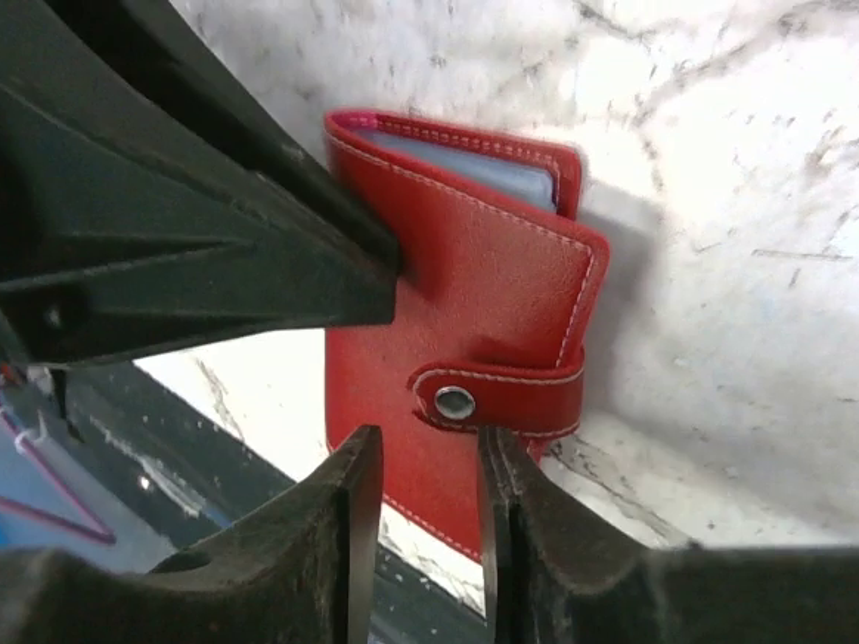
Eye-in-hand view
Quick check: fingertips to the card holder at column 471, row 365, along the approach axis, how far? Reply in plain English. -> 14 mm ahead.
How far left or right should I steer the arm to line up with the card holder at column 471, row 365? Reply in plain English. -> Something like 9 mm to the right.
